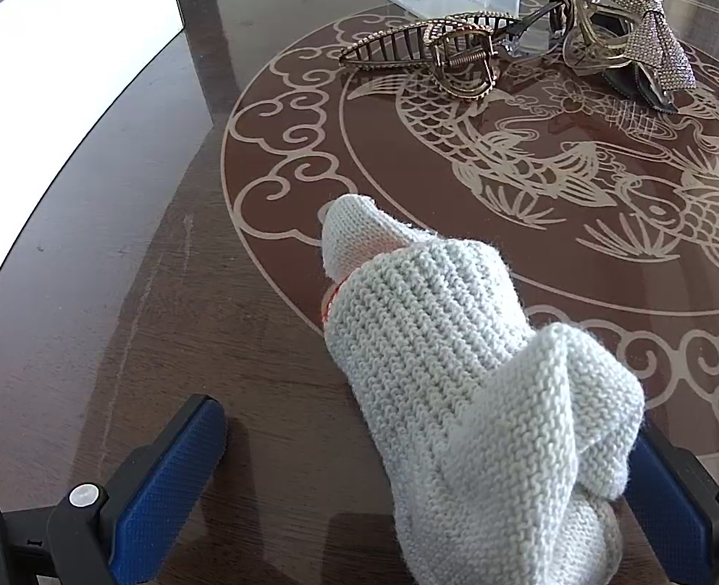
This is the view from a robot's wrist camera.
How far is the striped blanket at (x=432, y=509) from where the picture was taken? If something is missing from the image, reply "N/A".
N/A

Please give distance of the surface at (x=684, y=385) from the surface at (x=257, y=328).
0.136 meters

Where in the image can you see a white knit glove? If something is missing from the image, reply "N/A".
(x=478, y=423)

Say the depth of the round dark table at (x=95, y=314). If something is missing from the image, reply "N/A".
0.147 meters

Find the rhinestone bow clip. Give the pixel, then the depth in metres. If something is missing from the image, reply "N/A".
(x=652, y=39), 0.158 meters

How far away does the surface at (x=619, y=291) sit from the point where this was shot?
0.131 meters

